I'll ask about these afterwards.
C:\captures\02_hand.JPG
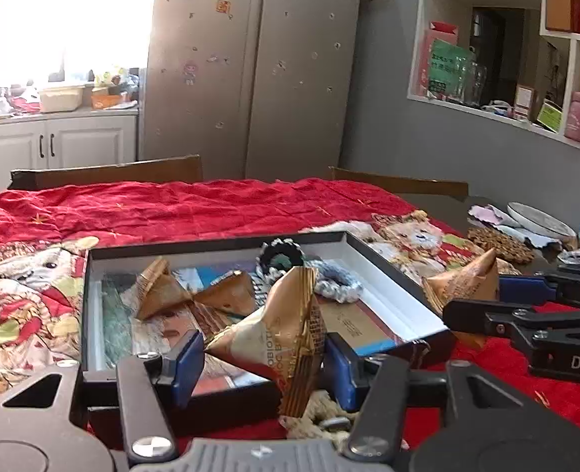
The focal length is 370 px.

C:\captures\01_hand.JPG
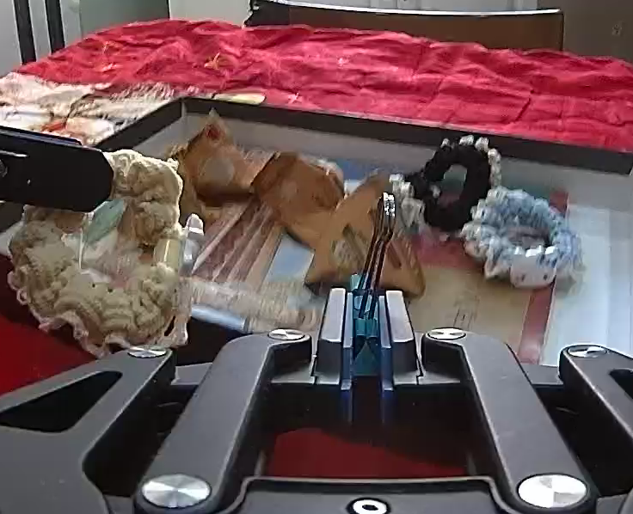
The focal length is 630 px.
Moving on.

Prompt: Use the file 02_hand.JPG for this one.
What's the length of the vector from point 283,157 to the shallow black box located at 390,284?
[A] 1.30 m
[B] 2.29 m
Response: [A]

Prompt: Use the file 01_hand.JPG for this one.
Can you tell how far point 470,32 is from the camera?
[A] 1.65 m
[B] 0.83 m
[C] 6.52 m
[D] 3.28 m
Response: [B]

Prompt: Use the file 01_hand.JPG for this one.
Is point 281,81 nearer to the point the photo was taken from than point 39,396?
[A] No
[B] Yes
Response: [A]

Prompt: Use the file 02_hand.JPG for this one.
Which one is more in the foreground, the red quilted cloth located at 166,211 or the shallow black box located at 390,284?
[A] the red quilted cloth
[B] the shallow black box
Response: [B]

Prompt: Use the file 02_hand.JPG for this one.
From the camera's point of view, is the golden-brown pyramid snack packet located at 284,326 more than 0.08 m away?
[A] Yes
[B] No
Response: [A]

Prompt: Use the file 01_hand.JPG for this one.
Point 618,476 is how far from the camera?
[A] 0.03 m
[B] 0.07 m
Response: [B]

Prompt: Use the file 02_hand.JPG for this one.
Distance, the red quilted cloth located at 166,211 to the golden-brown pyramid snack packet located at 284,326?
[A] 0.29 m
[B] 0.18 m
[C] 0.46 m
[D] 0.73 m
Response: [C]

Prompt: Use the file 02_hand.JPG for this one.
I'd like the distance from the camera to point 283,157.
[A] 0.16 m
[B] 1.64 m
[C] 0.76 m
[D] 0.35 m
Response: [B]

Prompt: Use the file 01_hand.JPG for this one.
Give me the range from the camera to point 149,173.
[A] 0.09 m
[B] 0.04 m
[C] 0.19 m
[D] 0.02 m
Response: [C]

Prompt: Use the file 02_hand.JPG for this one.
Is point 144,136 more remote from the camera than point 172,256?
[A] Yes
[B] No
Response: [A]

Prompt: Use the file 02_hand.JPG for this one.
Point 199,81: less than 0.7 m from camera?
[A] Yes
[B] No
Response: [B]

